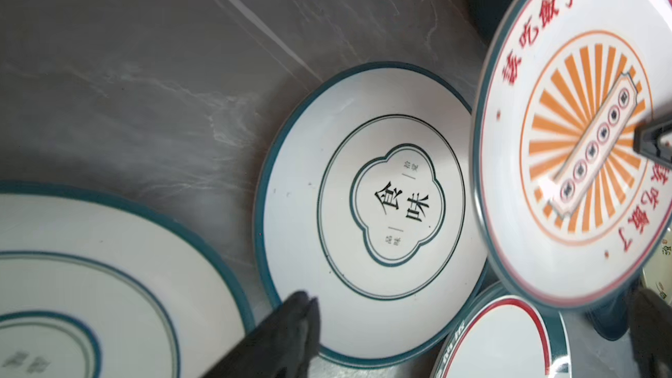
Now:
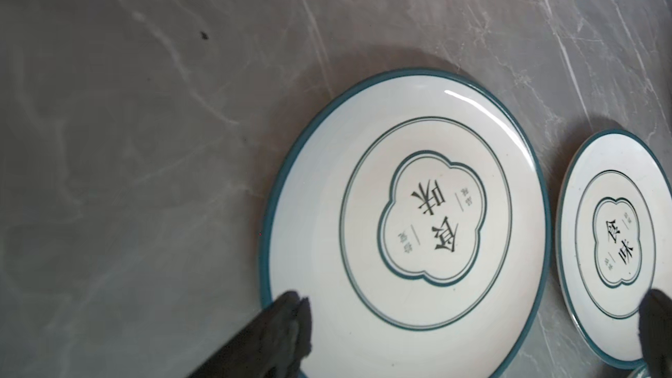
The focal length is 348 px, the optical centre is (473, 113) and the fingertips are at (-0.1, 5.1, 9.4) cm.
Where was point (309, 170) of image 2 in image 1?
out of view
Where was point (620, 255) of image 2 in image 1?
[409, 218]
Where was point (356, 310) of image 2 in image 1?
out of view
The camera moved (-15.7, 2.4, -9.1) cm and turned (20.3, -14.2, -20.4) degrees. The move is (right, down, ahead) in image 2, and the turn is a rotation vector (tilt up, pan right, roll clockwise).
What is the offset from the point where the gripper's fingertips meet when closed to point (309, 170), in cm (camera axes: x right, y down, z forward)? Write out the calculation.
Same point in image 1: out of view, so can't triangulate
Estimated depth ≈ 17.2 cm
Right of the camera = (x - centre x) × depth / focal length = (309 - 473) × 17.2 / 348 = -8.1 cm
Down from the camera = (y - centre y) × depth / focal length = (170 - 113) × 17.2 / 348 = 2.8 cm
From the fingertips = (right, down, depth) - fingertips = (-8.1, 2.8, 17.2) - (-0.1, 5.1, 9.4) = (-8.0, -2.3, 7.8) cm
Is that point where the fingertips would close? no
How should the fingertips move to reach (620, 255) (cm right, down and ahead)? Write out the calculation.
Same point in image 1: (409, 218)
Lens distortion: small
With the camera's turn undone = (409, 218) rotated by (-20.3, 14.2, 20.4) degrees = (430, 347)
Parallax in x = 430 - 620 = -190 px
Pixels from centre = 430 - 473 = -43 px
Depth = (focal length × move right - pixels from centre × move ahead) / parallax = (348 × (-15.7) - (-43) × (-9.1)) / (-190) = (-5463.6 - 391.3) / (-190) = -5854.9 / (-190) = 30.8 cm
Right of the camera ≈ 13.0 cm
Down from the camera ≈ 11.9 cm
From the fingertips = (right, down, depth) - fingertips = (13.0, 11.9, 30.8) - (-0.1, 5.1, 9.4) = (13.1, 6.8, 21.4) cm
Is that point where the fingertips would close? no
